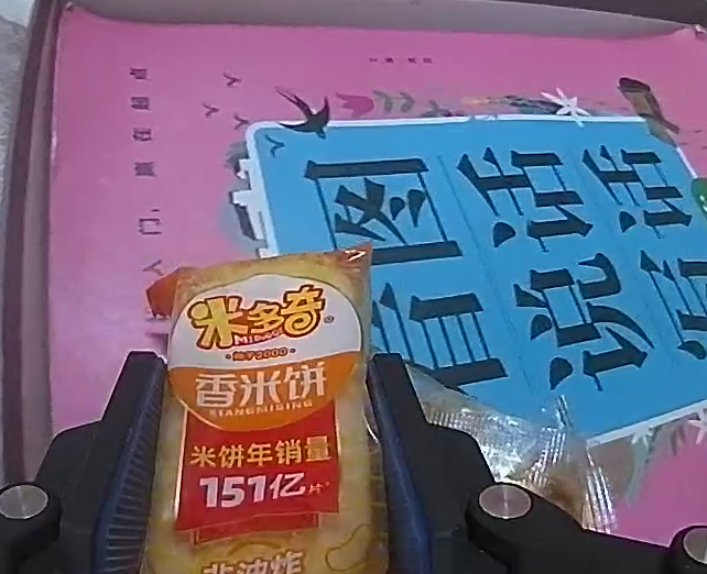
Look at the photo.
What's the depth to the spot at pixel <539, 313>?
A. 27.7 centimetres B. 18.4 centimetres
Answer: B
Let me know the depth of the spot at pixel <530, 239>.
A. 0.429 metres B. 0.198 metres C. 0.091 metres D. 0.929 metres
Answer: B
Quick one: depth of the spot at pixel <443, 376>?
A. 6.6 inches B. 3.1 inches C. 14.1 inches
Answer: A
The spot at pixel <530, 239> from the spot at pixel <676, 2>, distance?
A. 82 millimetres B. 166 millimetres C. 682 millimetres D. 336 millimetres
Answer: B
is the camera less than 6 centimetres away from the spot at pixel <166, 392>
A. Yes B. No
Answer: B
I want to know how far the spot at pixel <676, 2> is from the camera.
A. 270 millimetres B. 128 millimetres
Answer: A
